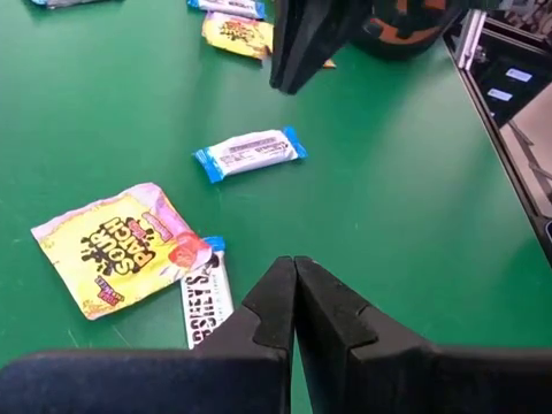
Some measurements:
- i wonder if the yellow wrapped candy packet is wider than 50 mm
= yes
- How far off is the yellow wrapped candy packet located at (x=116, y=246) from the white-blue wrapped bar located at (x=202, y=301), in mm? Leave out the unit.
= 60
